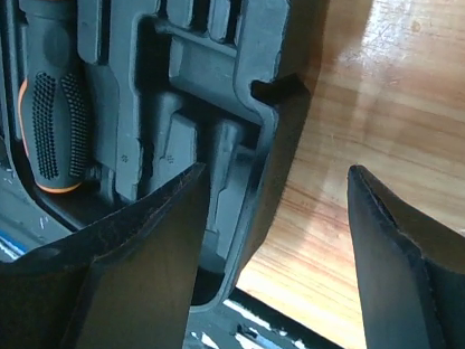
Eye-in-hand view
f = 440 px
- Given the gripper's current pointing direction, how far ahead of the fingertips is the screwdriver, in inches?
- About 1.9 inches
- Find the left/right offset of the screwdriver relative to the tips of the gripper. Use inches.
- Left by 3.9 inches
